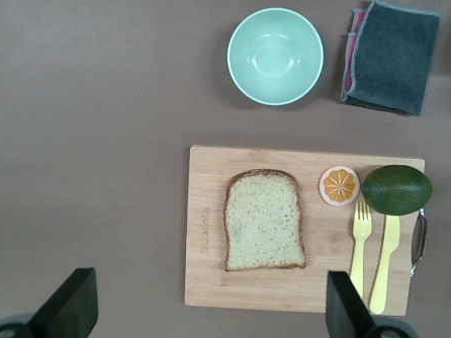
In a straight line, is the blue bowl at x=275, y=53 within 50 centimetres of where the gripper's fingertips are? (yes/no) Yes.
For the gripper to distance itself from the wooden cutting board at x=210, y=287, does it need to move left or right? right
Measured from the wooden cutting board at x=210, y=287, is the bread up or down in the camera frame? up
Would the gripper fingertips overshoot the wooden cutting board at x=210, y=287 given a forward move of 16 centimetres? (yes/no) No.
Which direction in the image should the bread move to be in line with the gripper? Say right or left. left
